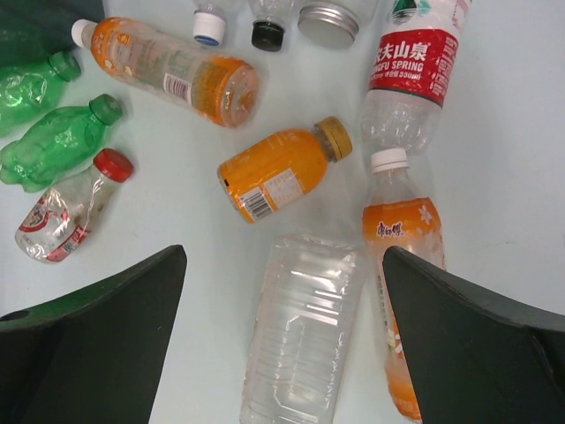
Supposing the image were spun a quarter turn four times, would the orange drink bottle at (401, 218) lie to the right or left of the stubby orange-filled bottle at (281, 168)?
right
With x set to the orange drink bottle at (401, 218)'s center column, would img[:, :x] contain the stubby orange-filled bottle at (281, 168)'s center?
yes
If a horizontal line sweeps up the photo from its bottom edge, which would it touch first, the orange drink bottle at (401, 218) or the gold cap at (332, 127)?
the orange drink bottle
